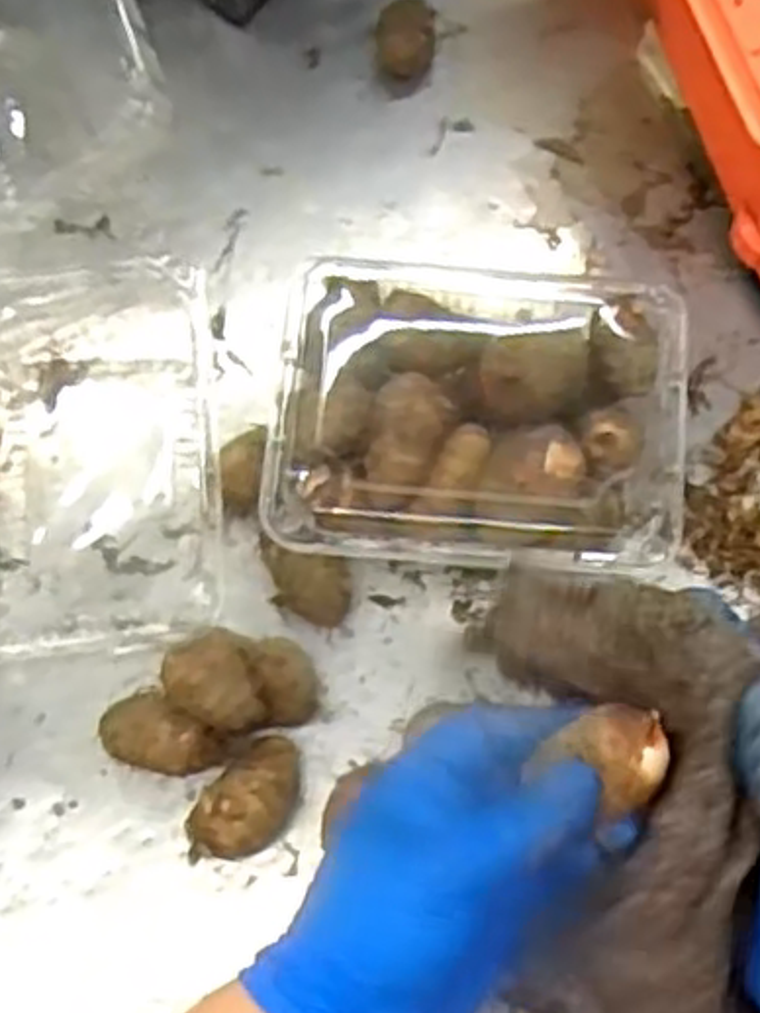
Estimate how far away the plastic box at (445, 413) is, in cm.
52.8
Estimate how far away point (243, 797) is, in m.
0.494
